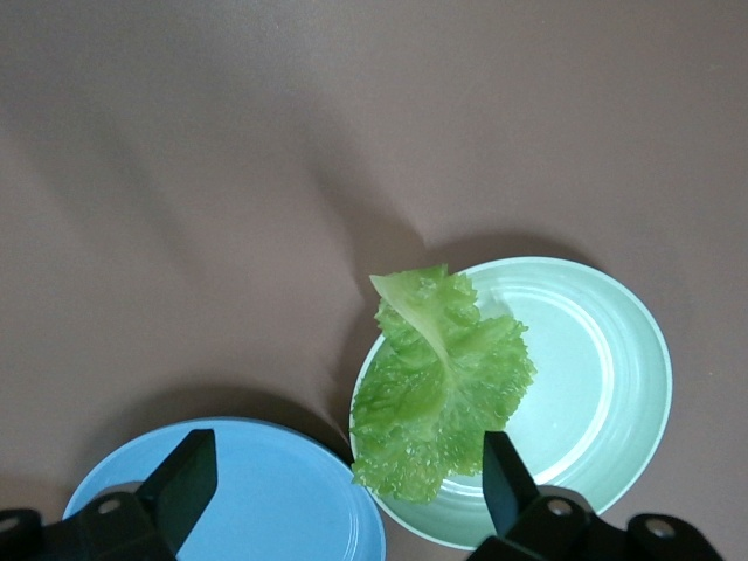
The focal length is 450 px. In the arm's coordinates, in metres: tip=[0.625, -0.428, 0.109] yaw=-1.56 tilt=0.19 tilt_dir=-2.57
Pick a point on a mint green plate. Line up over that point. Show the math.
Mint green plate: pixel (586, 429)
Where the gripper would land: (340, 342)
Gap right in the picture: about 0.161 m
Gap up in the picture: about -0.069 m
Picture right, in the arm's axes = (cos(yaw), sin(yaw)) = (cos(-1.56), sin(-1.56)) = (0.011, -1.000)
Picture up, in the arm's axes = (-sin(yaw), cos(yaw)) = (1.000, 0.011)
Move = gap right * picture right + gap up * picture up = 0.161 * (0.011, -1.000) + (-0.069) * (1.000, 0.011) = (-0.067, -0.162) m
Goal = tip + move = (0.625, -0.428) + (-0.067, -0.162) = (0.558, -0.590) m
Distance to move = sqrt((-0.067)^2 + (-0.162)^2) = 0.175 m
Lined up before moving (within 0.02 m)? 0.175 >= 0.02, so no
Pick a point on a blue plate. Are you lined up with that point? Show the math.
Blue plate: pixel (286, 501)
Where the gripper would land: (340, 342)
Gap right in the picture: about -0.038 m
Gap up in the picture: about -0.101 m
Picture right, in the arm's axes = (cos(yaw), sin(yaw)) = (cos(-1.56), sin(-1.56)) = (0.011, -1.000)
Picture up, in the arm's axes = (-sin(yaw), cos(yaw)) = (1.000, 0.011)
Move = gap right * picture right + gap up * picture up = -0.038 * (0.011, -1.000) + (-0.101) * (1.000, 0.011) = (-0.101, 0.037) m
Goal = tip + move = (0.625, -0.428) + (-0.101, 0.037) = (0.524, -0.391) m
Distance to move = sqrt((-0.101)^2 + 0.037^2) = 0.108 m
Lined up (within 0.02 m)? 0.108 >= 0.02, so no
